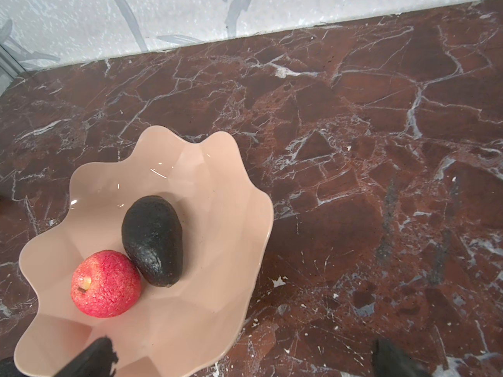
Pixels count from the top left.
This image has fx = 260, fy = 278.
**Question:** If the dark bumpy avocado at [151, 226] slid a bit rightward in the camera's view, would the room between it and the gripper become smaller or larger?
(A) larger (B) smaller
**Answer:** (B)

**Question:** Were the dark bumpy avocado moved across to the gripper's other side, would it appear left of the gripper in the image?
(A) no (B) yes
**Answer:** (A)

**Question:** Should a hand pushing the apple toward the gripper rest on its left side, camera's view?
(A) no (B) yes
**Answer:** (B)

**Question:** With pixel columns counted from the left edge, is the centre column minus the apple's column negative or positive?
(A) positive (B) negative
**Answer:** (A)

